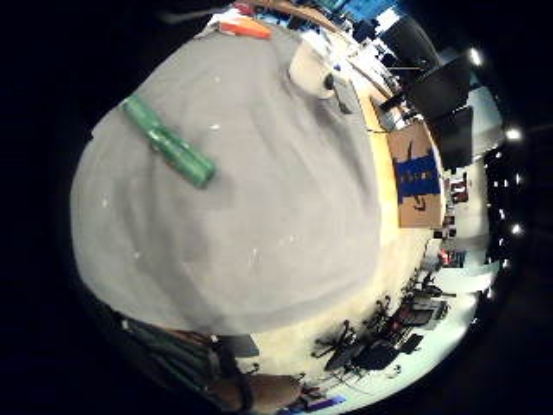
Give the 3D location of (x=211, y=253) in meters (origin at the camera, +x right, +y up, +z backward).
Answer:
(-0.081, -0.078, -0.141)

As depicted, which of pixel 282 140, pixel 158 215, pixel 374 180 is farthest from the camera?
pixel 374 180

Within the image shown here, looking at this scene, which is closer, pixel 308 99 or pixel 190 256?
pixel 190 256

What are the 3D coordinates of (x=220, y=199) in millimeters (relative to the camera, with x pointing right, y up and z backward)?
(-72, -13, -155)

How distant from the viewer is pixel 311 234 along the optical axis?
0.21 m

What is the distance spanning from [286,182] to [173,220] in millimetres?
157

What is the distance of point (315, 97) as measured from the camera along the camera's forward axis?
258 millimetres

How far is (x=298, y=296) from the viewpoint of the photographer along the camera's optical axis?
180 mm

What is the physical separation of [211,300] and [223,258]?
64mm

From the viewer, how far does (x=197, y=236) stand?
0.14 m

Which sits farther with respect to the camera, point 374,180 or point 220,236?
point 374,180

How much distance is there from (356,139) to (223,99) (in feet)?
0.98

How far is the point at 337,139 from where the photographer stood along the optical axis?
0.857 feet

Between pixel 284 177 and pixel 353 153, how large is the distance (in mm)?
191

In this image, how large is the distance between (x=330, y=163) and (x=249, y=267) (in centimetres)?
22.3

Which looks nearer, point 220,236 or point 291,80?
point 220,236

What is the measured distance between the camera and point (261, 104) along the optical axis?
200 mm

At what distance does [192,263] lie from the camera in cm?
12.8

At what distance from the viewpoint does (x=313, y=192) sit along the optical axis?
0.711 feet

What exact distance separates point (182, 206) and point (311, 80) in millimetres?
313

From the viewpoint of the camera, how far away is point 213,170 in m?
0.15

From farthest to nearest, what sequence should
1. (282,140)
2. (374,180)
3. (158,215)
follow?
(374,180)
(282,140)
(158,215)

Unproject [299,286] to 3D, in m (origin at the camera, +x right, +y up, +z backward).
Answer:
(0.033, -0.157, -0.184)
